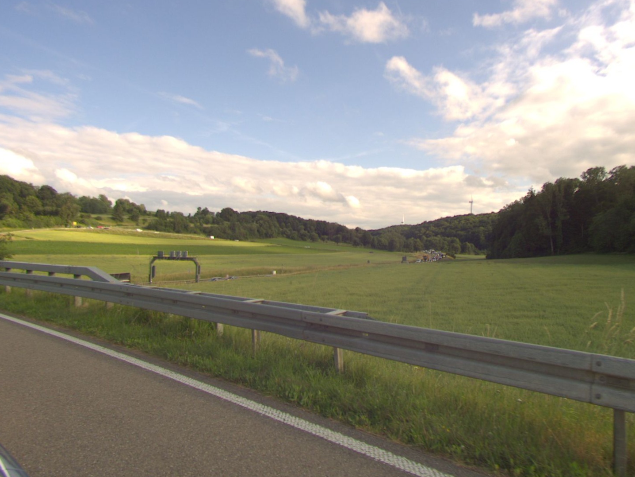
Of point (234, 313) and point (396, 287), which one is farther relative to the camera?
point (396, 287)

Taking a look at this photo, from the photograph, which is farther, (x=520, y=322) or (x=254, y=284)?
(x=254, y=284)

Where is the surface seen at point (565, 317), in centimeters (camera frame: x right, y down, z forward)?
(2272, 699, 3926)

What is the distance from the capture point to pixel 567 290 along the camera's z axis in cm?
6005

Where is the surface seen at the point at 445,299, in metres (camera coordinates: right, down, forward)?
(15.76, 7.19, 53.18)

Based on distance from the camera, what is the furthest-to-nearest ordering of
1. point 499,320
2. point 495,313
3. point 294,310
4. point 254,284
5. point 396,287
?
point 254,284 > point 396,287 > point 294,310 > point 495,313 > point 499,320

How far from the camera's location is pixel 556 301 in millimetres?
48106

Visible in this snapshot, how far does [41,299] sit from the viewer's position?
31.7ft

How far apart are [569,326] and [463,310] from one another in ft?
37.3

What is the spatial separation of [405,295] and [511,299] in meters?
12.9

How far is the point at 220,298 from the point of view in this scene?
57646mm

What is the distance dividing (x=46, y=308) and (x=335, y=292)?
51487mm

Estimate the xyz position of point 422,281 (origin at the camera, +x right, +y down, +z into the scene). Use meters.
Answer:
(18.21, 7.14, 75.50)

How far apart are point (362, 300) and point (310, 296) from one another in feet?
26.1

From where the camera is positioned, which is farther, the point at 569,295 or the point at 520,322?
the point at 569,295

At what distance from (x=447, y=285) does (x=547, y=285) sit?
1526 cm

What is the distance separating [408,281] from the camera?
247 feet

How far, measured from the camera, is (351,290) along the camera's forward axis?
6094 cm

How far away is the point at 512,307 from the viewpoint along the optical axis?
4496cm

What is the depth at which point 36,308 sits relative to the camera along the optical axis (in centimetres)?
931

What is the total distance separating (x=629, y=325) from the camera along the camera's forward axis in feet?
111

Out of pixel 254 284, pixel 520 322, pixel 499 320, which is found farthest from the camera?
pixel 254 284

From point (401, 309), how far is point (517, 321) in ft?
38.5
